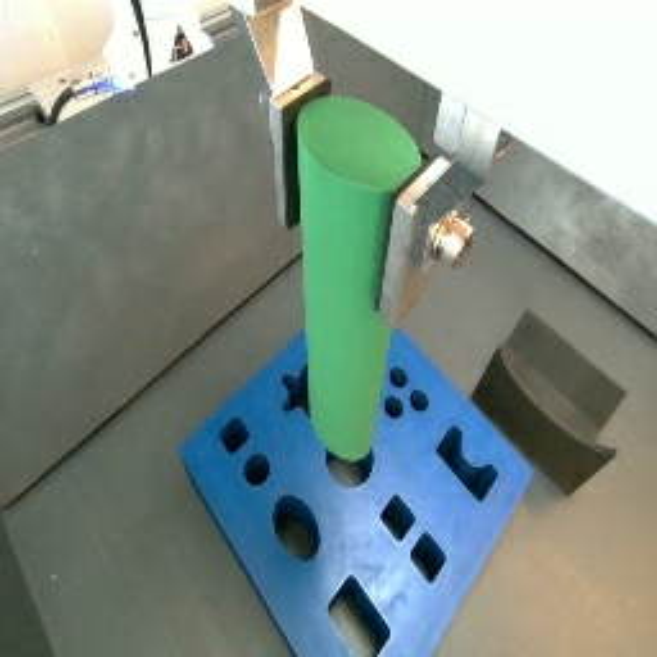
The point at 422,435 is further than the point at 388,619 by how much? Roughly is fine.
approximately 72 mm

Let me know the depth of the point at 617,476. Roughly is fine.
approximately 418 mm

How far off is the point at 553,227 from whoever took this picture? Roughly is fine.
approximately 553 mm

Find the distance between the point at 129,62 and the camera. Roughly is fine.
approximately 632 mm

Need depth of the point at 417,234 from the camera. Roughly is fine.
approximately 114 mm

Roughly how far is the point at 417,234 from the point at 129,62 in the actual scene? Roughly is fine.
approximately 684 mm

Report the depth value at the point at 594,568. Roughly is fine.
approximately 374 mm

